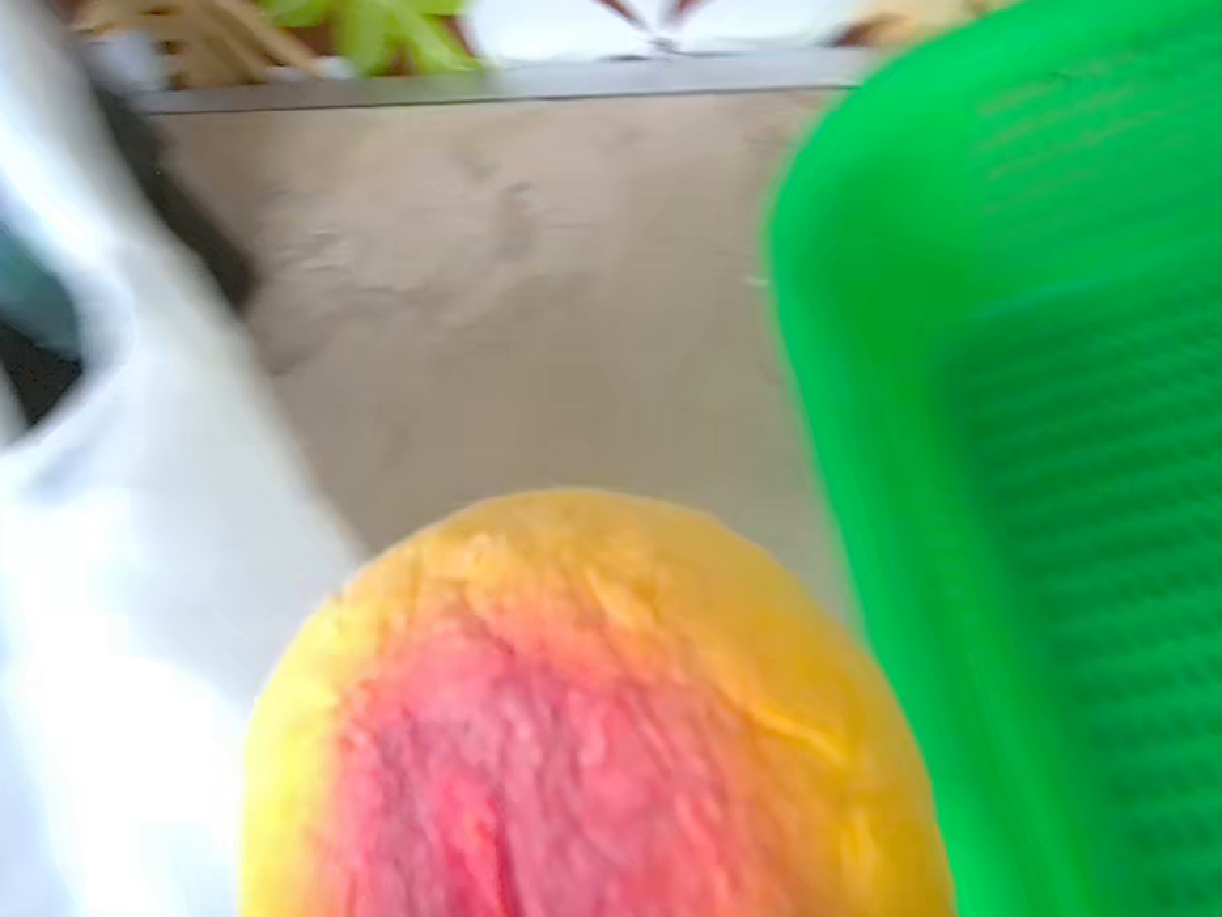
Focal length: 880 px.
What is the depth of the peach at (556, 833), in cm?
6.6
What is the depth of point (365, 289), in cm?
46.5
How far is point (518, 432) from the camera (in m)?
0.383
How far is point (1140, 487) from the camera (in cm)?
26.9
